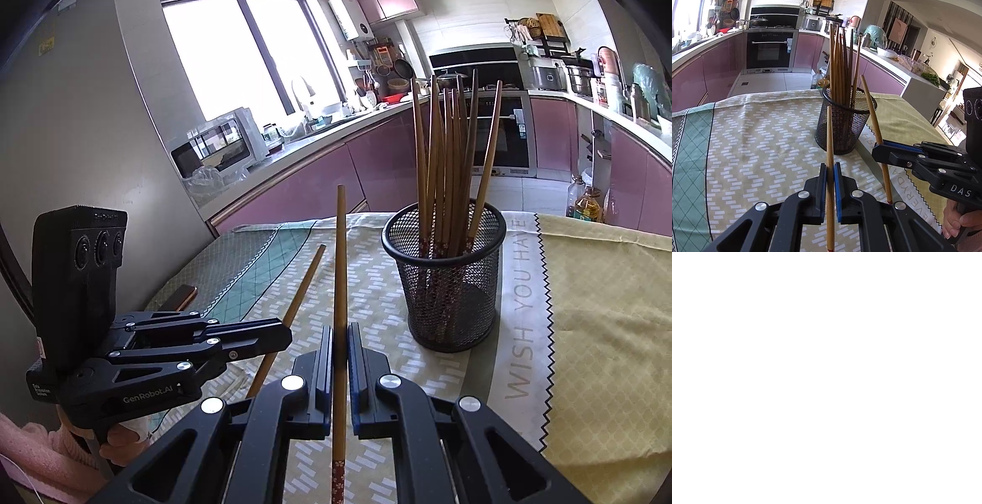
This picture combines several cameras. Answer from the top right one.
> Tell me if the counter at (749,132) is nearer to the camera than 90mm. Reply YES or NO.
NO.
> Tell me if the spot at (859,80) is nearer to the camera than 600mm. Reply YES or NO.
NO.
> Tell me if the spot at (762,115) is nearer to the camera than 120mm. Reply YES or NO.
NO.
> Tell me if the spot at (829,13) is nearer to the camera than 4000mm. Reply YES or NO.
YES.
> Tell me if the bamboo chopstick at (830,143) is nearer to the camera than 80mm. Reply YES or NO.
NO.
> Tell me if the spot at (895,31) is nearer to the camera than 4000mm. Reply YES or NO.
YES.
